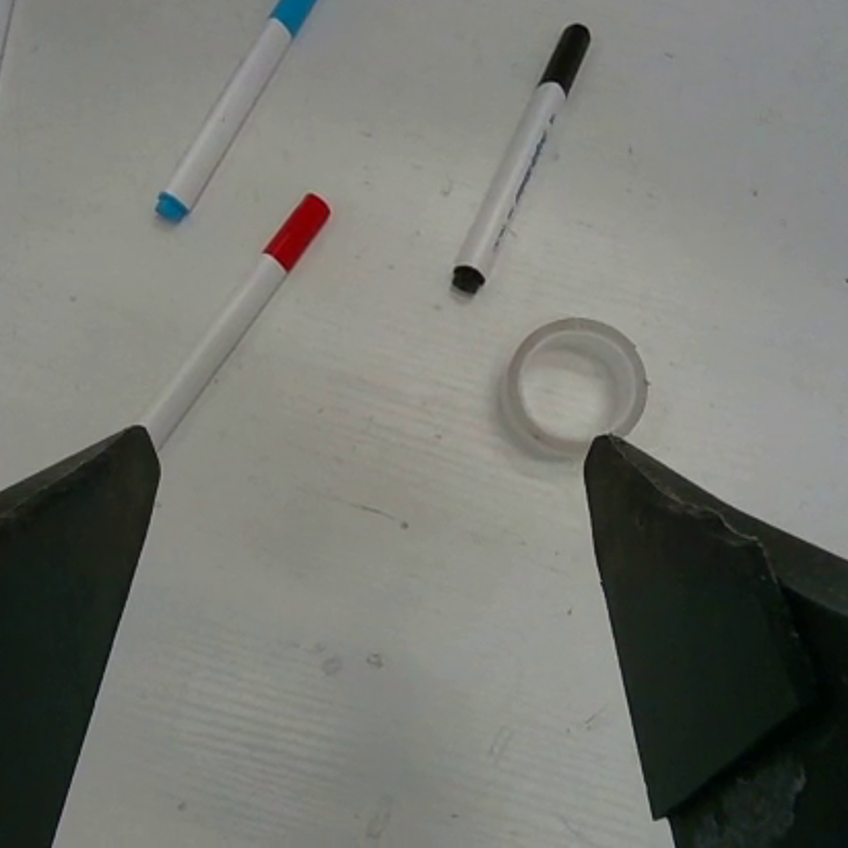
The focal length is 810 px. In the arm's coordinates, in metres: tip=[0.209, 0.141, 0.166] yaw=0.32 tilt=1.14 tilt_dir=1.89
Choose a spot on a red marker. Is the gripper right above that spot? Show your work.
Red marker: at (308, 217)
Going straight down, the gripper lands at: (384, 512)
Error right in the picture ≈ -0.031 m
Error up in the picture ≈ 0.110 m
Picture right, in the arm's axes = (cos(yaw), sin(yaw)) = (cos(0.32), sin(0.32)) = (0.949, 0.315)
Picture up, in the arm's axes = (-sin(yaw), cos(yaw)) = (-0.315, 0.949)
Move = error right × picture right + error up × picture up = -0.031 × (0.949, 0.315) + 0.110 × (-0.315, 0.949) = (-0.064, 0.095) m
New position = tip + move = (0.209, 0.141) + (-0.064, 0.095) = (0.145, 0.236) m
Distance to move = √((-0.064)² + 0.095²) = 0.115 m
Lined up (within 0.02 m)? 0.115 ≥ 0.02, so no
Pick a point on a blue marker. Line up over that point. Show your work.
Blue marker: at (244, 89)
Going straight down, the gripper lands at: (384, 512)
Error right in the picture ≈ -0.058 m
Error up in the picture ≈ 0.164 m
Picture right, in the arm's axes = (cos(yaw), sin(yaw)) = (cos(0.32), sin(0.32)) = (0.949, 0.315)
Picture up, in the arm's axes = (-sin(yaw), cos(yaw)) = (-0.315, 0.949)
Move = error right × picture right + error up × picture up = -0.058 × (0.949, 0.315) + 0.164 × (-0.315, 0.949) = (-0.107, 0.137) m
New position = tip + move = (0.209, 0.141) + (-0.107, 0.137) = (0.102, 0.278) m
Distance to move = √((-0.107)² + 0.137²) = 0.174 m
Lined up before moving (within 0.02 m)? 0.174 ≥ 0.02, so no
